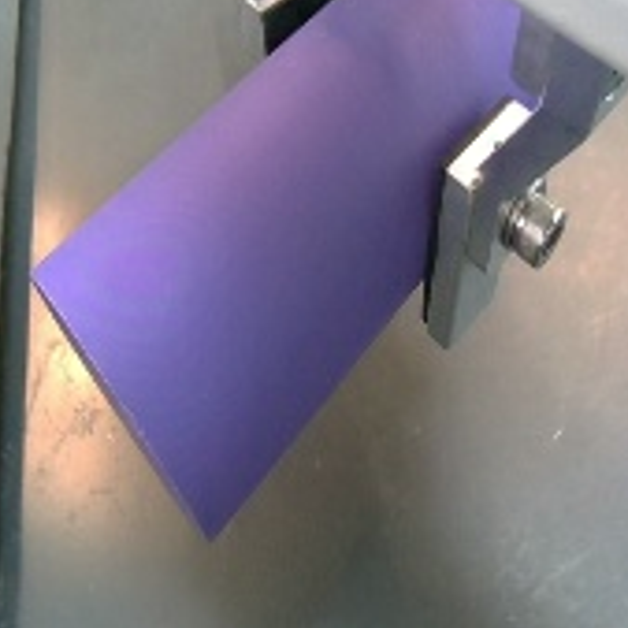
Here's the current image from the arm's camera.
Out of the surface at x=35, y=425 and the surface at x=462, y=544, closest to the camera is the surface at x=462, y=544.
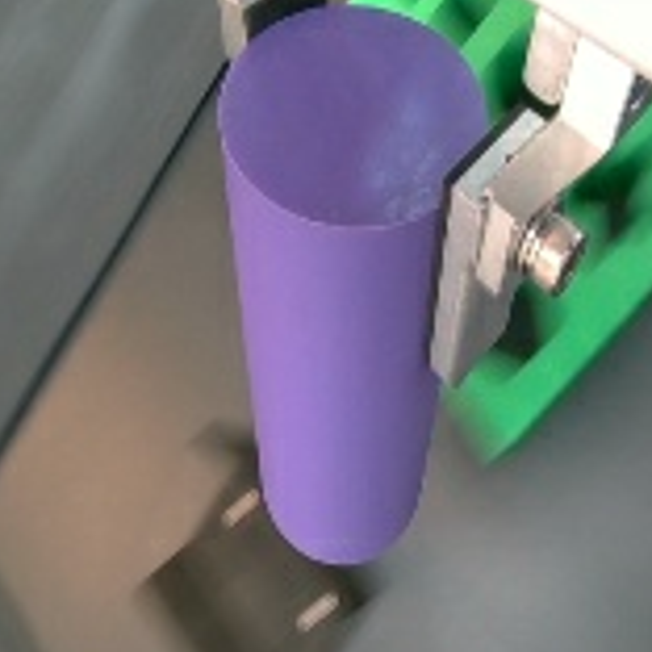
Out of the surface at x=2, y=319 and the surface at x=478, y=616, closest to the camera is the surface at x=478, y=616.
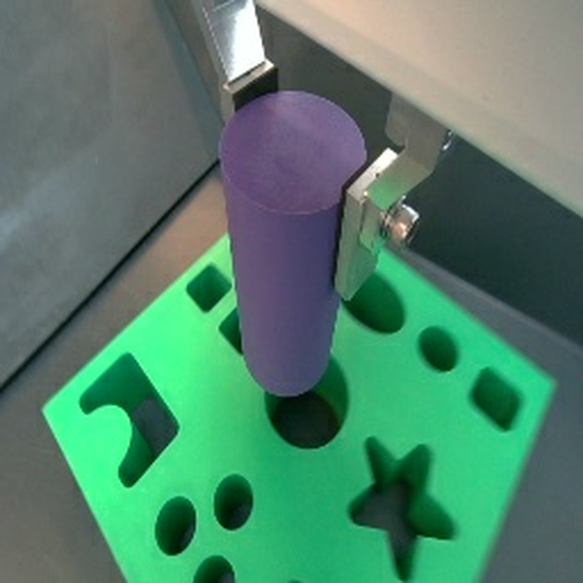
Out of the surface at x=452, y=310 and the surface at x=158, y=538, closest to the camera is the surface at x=158, y=538.
